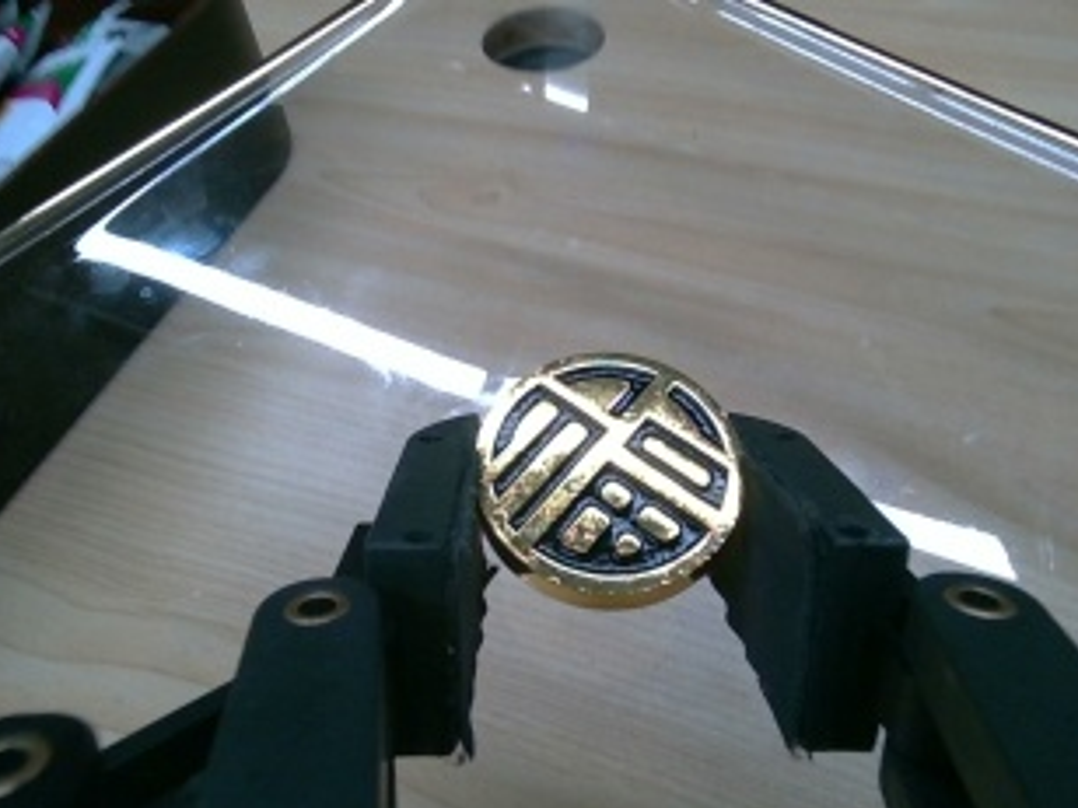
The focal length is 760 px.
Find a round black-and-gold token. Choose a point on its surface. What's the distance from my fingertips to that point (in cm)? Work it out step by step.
Where the fingertips would meet: at (594, 463), depth ≈ 11.2 cm
Round black-and-gold token: at (610, 473), depth ≈ 9.0 cm
Ahead = object depth − fingertip depth = 9.0 − 11.2 = -2.2 cm
Right of the fingertips ≈ 0.0 cm
Down from the fingertips ≈ 0.0 cm
Distance = √(ahead² + right² + down²) = √((-2.2)² + 0.0² + 0.0²) = 2.2 cm
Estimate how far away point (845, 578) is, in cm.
7.1
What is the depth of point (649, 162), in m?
0.262
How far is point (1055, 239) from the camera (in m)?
0.229
